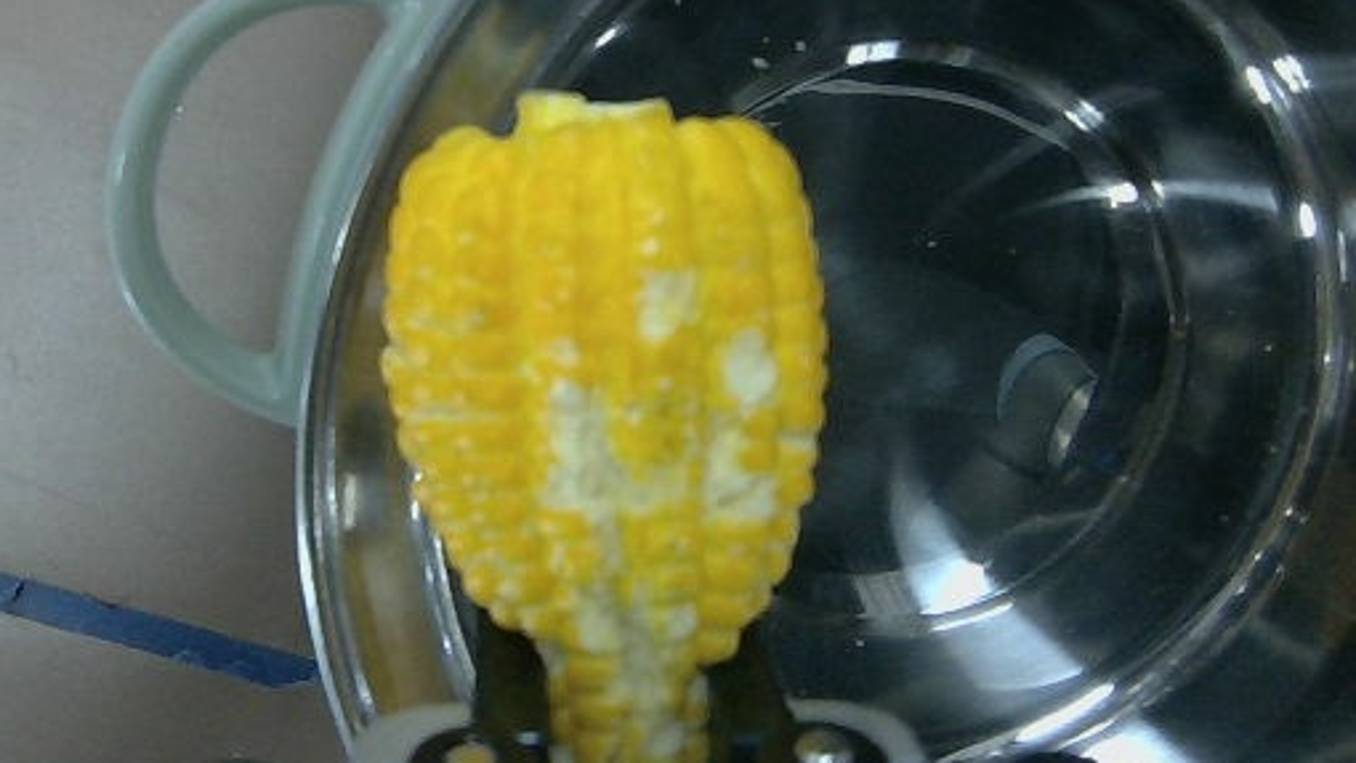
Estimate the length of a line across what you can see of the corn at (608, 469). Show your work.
Actual size ≈ 4.3 cm
Edges: (410, 464), (808, 476)
Size in pixels = √((808 − 410)² + (476 − 464)²) = 398 px
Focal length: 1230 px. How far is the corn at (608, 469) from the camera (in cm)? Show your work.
Depth = focal length × actual size ÷ size in pixels = 1230 × 4.3 ÷ 398 = 13.3 cm
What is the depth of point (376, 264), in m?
0.179
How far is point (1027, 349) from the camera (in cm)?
29.3
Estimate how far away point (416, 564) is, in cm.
18.8
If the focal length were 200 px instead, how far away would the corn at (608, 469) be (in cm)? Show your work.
Depth = focal length × actual size ÷ size in pixels = 200 × 4.3 ÷ 398 = 2.2 cm
